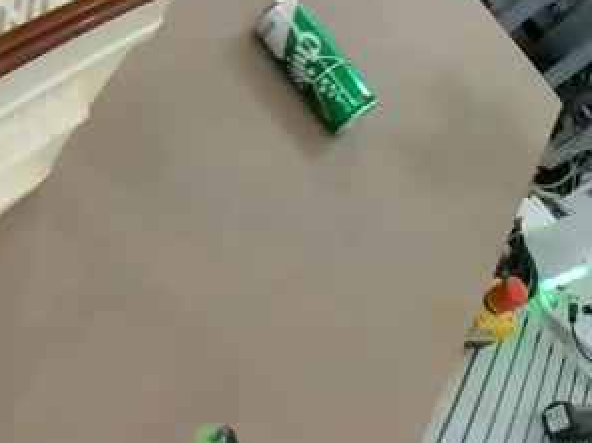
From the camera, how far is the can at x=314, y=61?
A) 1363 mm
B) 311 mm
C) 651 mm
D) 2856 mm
C) 651 mm
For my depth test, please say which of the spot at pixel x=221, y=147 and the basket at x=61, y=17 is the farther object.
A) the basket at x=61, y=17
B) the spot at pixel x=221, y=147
B) the spot at pixel x=221, y=147
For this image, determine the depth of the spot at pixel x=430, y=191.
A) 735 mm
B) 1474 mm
A) 735 mm
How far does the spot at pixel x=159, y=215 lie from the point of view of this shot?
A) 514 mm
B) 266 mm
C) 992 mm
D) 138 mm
A) 514 mm
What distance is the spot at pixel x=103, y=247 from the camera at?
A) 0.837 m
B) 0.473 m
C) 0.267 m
B) 0.473 m
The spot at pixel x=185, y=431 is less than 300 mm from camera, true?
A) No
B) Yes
A) No
